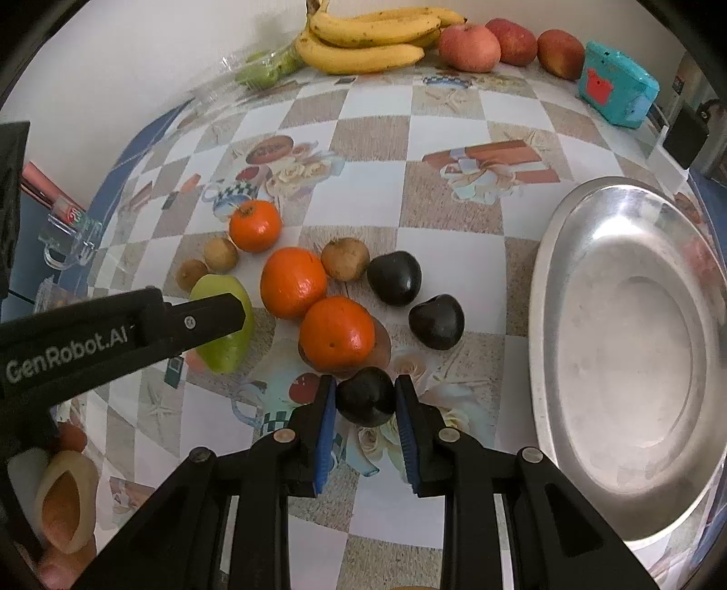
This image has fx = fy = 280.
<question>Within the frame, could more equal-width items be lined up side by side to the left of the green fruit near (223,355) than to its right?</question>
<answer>no</answer>
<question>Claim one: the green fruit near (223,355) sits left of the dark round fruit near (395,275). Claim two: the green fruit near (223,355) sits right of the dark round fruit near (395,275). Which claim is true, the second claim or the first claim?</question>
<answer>the first claim</answer>
